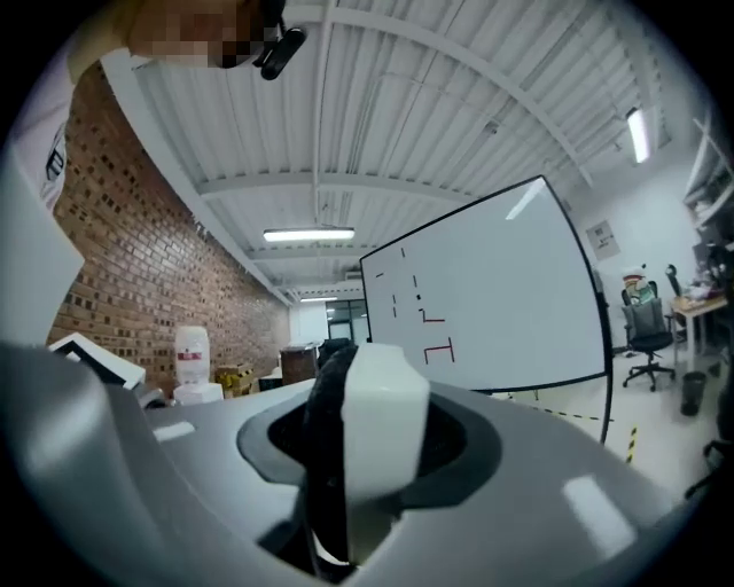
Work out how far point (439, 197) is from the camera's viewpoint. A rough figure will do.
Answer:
208 centimetres
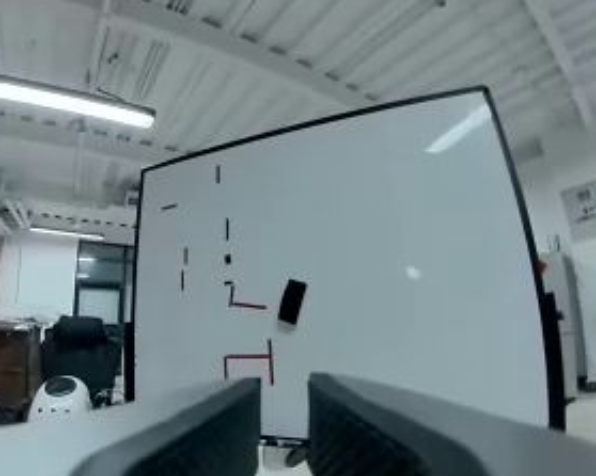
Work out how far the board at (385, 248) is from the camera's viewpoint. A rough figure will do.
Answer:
80 centimetres
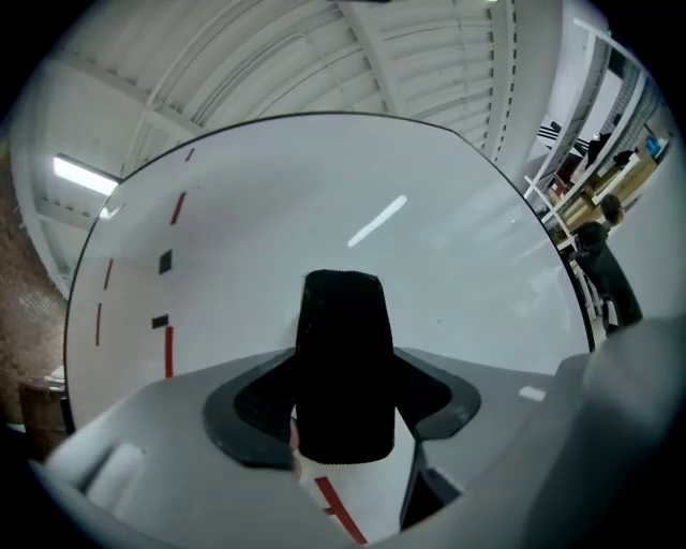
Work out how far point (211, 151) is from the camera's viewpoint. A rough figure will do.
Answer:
23 centimetres
